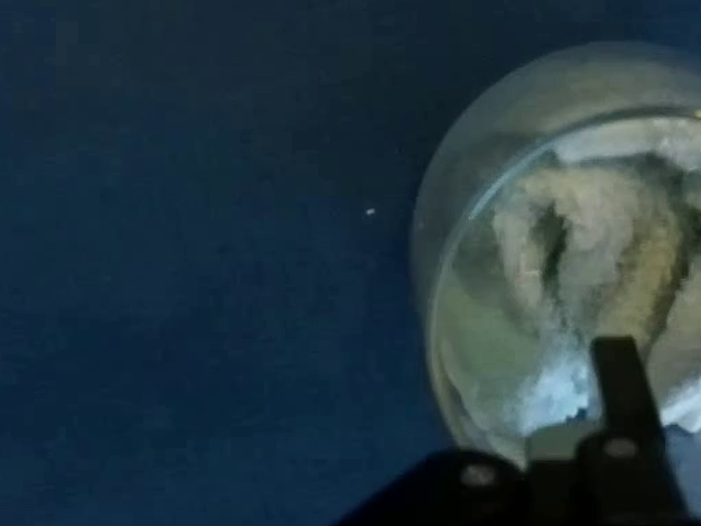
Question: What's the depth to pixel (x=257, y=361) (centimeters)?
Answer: 28.2 centimeters

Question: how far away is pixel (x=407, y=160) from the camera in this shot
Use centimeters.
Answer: 25.9 centimeters

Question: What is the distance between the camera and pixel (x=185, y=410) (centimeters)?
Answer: 29.0 centimeters

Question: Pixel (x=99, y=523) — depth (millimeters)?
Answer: 304 millimeters

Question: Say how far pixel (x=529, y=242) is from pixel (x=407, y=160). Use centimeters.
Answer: 8.3 centimeters

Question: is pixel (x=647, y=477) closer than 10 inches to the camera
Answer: yes

